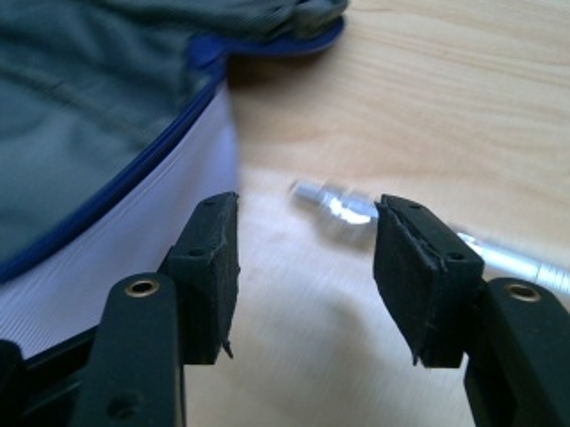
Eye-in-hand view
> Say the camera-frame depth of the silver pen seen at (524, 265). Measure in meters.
Roughly 0.122 m.
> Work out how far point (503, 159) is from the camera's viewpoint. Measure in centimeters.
Roughly 15.6 cm.
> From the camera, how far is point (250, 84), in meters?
Roughly 0.176 m.
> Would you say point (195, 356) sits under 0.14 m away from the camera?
Yes.
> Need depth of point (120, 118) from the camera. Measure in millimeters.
Roughly 153 mm.
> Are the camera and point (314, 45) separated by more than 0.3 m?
No.
